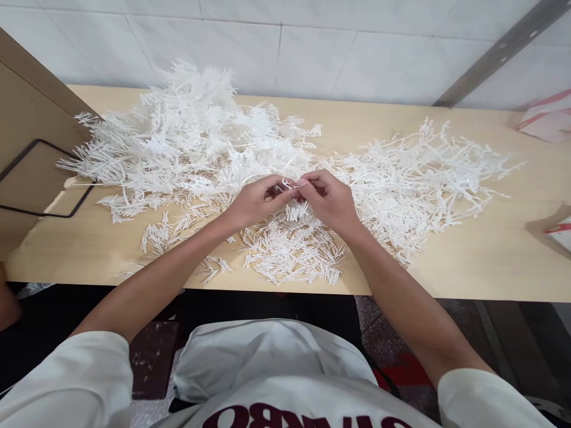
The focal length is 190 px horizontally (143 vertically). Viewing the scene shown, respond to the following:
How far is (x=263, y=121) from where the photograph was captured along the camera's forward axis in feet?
1.074

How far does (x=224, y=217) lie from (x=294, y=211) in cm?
10.6

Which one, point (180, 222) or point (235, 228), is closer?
point (235, 228)

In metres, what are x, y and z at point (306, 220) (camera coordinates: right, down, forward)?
(0.033, 0.015, 0.312)

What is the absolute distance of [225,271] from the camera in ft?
0.972

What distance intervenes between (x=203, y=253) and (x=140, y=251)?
12.7 cm

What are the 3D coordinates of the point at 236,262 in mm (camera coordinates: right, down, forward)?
(-83, 106, 307)

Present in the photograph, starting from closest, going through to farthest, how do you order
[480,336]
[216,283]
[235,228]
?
[235,228] < [216,283] < [480,336]

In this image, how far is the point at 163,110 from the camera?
26.9cm

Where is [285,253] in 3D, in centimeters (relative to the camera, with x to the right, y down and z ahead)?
(-0.2, 8.8, 31.7)

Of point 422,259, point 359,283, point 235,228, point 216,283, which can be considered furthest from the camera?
point 422,259

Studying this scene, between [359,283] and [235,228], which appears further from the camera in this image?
[359,283]

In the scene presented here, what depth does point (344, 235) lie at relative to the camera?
10.78 inches

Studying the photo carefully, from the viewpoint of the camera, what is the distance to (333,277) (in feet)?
1.039

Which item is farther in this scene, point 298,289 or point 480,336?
point 480,336

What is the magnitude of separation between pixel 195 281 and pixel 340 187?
28.8 centimetres

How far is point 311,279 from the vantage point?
1.014 feet

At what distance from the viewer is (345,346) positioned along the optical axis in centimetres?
39.4

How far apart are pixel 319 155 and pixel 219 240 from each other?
31.4 centimetres

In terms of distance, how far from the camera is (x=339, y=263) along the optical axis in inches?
12.82

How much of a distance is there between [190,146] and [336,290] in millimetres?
380

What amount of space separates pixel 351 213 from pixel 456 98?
571 millimetres

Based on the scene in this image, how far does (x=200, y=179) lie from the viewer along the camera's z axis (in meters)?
0.330
